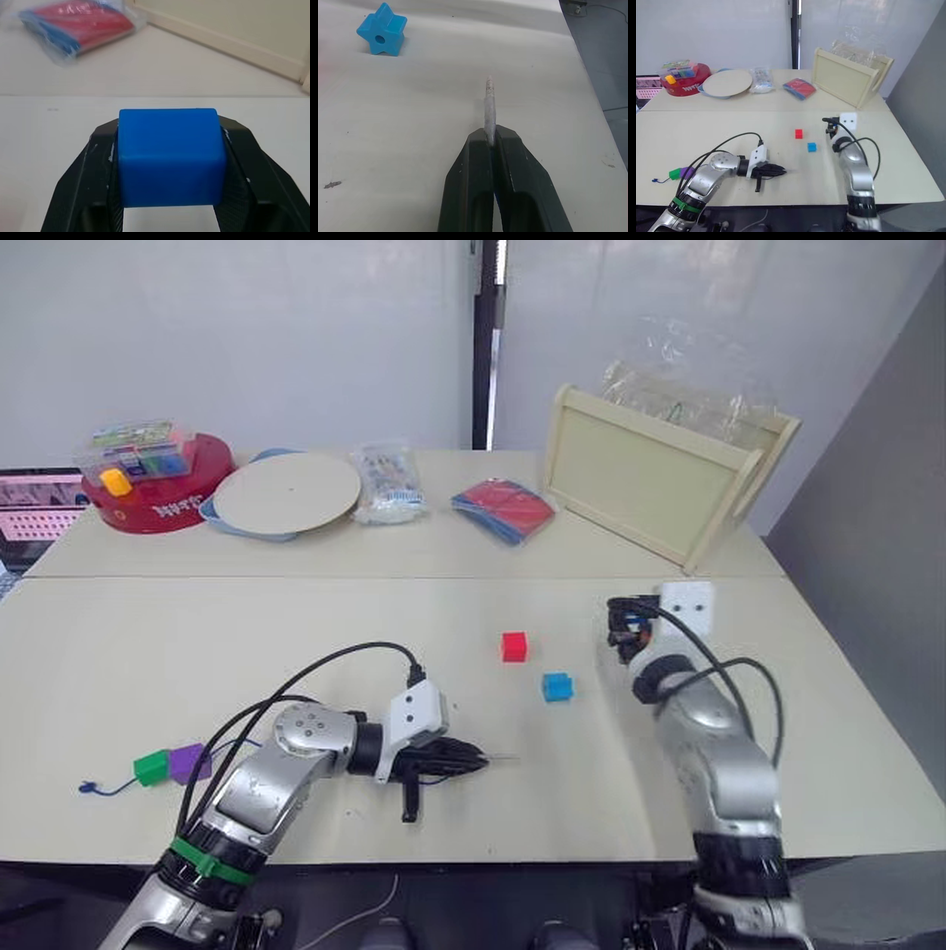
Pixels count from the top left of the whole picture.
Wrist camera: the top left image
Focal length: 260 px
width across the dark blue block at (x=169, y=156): 0.028 m
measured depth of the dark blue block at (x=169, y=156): 0.067 m
